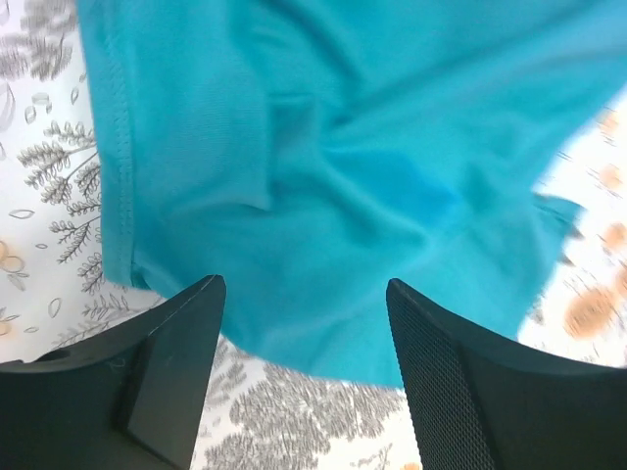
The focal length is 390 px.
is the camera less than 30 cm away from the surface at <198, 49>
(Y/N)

Y

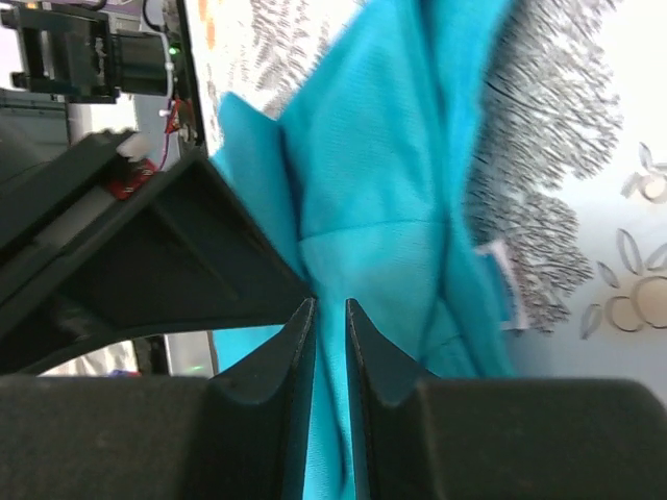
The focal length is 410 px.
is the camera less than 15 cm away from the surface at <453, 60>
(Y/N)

Y

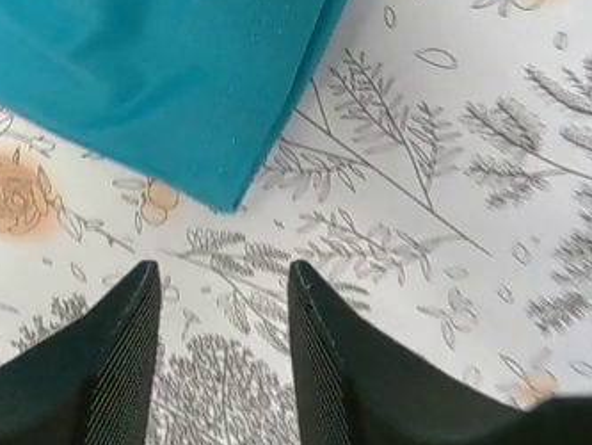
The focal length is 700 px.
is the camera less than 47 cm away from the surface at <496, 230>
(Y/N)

Y

